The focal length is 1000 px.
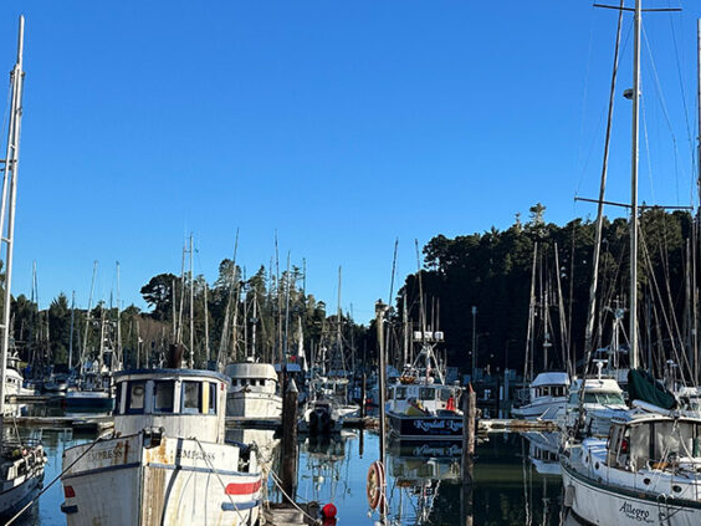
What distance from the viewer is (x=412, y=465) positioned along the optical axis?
40449mm

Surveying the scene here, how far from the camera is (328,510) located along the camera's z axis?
23.1 metres

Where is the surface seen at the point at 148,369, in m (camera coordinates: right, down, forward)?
(-4.24, 2.27, 21.90)

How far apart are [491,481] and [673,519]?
17011 millimetres

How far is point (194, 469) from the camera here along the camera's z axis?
61.0 ft

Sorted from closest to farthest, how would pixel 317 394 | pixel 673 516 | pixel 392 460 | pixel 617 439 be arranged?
pixel 673 516
pixel 617 439
pixel 392 460
pixel 317 394

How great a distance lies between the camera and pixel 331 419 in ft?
175

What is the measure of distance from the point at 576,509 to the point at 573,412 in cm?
1347

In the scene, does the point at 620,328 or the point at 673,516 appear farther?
the point at 620,328

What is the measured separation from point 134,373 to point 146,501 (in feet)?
14.3

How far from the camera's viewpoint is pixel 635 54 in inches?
1249

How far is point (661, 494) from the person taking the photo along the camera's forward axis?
17.8 m

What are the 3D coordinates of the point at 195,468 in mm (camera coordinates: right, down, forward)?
(-2771, 3726, 18634)

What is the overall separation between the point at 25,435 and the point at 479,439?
23102mm

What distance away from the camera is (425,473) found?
37953 mm

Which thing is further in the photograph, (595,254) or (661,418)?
(595,254)

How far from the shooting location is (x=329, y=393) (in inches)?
2796

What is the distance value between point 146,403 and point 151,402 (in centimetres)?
11

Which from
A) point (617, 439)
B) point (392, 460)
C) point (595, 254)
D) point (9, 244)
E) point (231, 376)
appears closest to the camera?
point (617, 439)

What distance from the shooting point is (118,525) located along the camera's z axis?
17940mm

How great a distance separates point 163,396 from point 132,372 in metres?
0.87

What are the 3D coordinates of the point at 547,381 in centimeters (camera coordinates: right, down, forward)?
(1106, 663, 5531)
